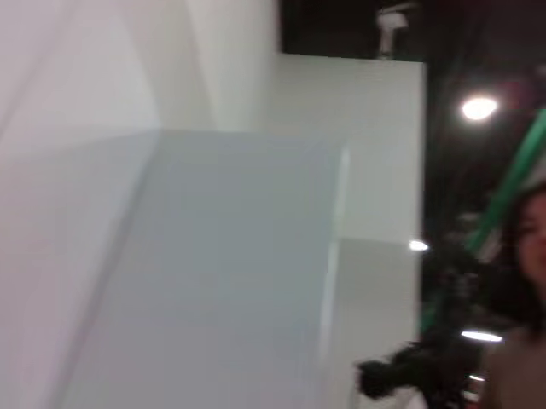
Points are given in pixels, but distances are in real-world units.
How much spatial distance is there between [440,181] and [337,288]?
122.07 inches

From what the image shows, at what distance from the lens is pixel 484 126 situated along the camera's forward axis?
4001mm

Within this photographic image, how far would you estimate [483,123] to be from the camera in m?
3.978

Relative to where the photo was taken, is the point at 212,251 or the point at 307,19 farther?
the point at 307,19

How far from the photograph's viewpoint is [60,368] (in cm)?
75.5

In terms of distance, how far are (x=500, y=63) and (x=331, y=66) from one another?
1539 mm

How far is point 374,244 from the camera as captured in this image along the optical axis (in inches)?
80.19

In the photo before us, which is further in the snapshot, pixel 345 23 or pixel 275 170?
pixel 345 23

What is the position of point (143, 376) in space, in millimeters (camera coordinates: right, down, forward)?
(-188, 257, 795)

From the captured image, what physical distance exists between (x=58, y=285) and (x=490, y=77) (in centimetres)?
359.8

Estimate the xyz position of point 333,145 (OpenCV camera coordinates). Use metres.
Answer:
(0.132, -0.124, 1.030)

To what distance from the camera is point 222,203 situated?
96.2cm

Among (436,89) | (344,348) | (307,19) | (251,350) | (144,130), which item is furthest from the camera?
(436,89)

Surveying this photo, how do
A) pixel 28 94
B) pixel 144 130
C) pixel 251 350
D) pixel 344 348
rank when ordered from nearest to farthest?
pixel 28 94
pixel 251 350
pixel 144 130
pixel 344 348

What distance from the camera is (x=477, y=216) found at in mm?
4792

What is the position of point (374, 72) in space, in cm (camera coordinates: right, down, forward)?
(53.9, -67.8, 262.1)

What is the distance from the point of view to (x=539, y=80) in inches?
136.62

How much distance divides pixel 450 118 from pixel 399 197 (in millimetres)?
2232

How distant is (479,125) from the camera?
4019 mm

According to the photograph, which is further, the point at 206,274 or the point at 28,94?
the point at 206,274

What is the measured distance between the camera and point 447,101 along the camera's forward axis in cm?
396.4

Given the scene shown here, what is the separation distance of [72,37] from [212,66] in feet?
2.374

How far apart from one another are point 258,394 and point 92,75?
0.526m
